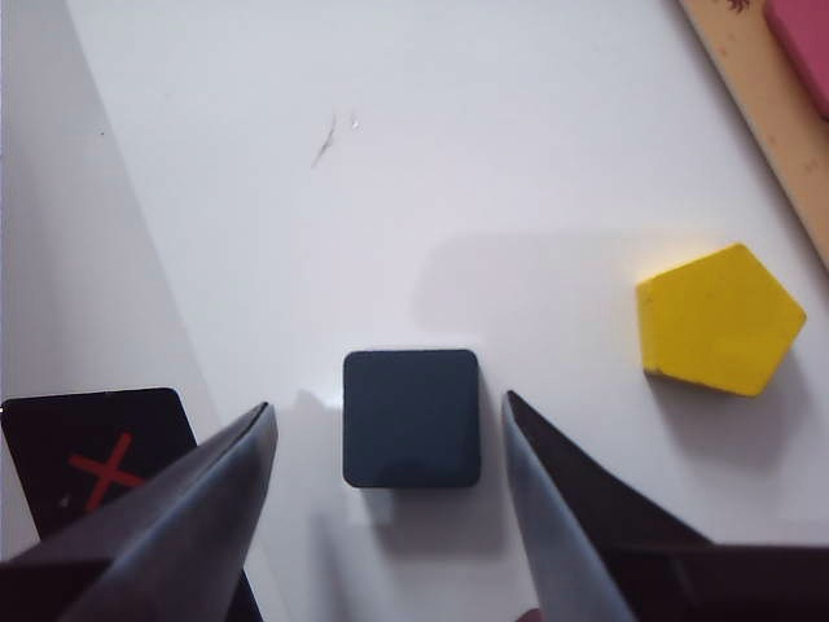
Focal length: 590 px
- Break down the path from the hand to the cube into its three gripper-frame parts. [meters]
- Right 0.006 meters; down 0.001 meters; forward 0.000 meters
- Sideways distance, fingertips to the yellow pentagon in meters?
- Right 0.076 meters
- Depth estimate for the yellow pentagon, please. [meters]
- 0.135 meters
